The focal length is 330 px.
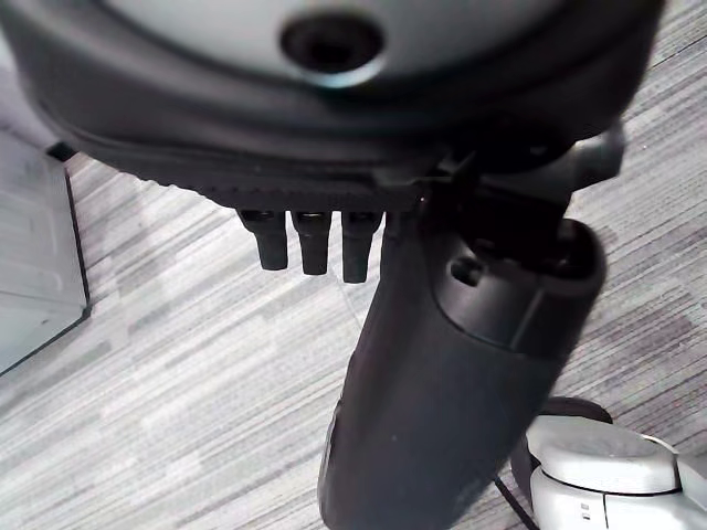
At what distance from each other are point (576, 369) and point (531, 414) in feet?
1.776

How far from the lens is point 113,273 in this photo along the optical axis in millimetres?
916

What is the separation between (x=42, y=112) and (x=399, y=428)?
103 millimetres

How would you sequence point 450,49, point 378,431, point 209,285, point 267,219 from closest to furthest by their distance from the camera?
point 450,49 < point 378,431 < point 267,219 < point 209,285

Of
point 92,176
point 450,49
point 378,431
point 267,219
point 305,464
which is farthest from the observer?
point 92,176

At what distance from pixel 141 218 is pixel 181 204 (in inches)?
5.43

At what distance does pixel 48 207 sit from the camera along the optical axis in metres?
0.952

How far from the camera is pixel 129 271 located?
90.0 cm

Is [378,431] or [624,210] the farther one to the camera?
[624,210]

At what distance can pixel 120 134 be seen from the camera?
59 millimetres

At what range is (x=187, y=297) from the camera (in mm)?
818

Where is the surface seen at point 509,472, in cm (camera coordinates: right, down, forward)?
(23.5, 29.8, 51.0)

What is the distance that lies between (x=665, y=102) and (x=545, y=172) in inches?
30.25

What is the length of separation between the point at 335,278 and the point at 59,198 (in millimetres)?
949

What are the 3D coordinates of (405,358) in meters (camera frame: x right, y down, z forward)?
(0.013, 0.020, 0.084)

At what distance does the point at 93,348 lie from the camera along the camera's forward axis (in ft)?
2.831

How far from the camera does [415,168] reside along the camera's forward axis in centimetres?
6.4

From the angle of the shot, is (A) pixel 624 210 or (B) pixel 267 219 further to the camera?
(A) pixel 624 210

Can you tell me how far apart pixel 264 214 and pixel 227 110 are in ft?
0.185

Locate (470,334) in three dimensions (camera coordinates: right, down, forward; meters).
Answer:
(0.023, 0.012, 0.068)

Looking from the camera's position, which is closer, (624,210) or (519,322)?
(519,322)

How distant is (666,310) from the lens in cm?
49.6

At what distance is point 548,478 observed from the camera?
0.238 metres
